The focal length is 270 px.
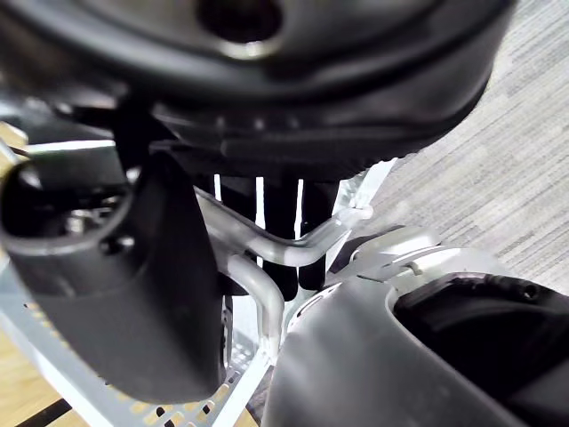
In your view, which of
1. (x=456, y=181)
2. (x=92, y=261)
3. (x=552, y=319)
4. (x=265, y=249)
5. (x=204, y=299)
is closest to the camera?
(x=92, y=261)

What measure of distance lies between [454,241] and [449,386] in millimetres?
615

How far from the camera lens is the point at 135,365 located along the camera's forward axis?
0.060 meters

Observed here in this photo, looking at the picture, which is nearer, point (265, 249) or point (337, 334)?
point (265, 249)

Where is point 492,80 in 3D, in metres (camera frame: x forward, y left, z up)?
(0.591, -0.451, 0.305)

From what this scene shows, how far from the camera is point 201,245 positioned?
0.207 ft

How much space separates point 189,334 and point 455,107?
0.257ft

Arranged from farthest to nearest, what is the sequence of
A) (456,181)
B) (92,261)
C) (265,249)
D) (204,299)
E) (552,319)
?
(456,181)
(552,319)
(265,249)
(204,299)
(92,261)

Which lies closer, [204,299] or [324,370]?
[204,299]

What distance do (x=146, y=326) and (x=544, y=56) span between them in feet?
2.853

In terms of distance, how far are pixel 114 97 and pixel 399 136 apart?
56 mm

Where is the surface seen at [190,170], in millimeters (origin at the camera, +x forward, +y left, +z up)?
(63, 23, 11)

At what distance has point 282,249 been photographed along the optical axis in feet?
0.305

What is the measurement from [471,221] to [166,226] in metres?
0.716

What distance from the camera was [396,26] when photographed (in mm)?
42

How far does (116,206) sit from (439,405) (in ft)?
0.388

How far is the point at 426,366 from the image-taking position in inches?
4.46

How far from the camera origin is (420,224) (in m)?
0.631

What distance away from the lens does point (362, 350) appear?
0.458ft

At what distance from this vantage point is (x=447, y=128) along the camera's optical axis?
0.214 ft

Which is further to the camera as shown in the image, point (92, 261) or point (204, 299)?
point (204, 299)

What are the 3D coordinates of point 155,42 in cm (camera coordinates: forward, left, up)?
(3.9, 2.0, 2.6)

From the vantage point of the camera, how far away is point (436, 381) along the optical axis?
0.104 m
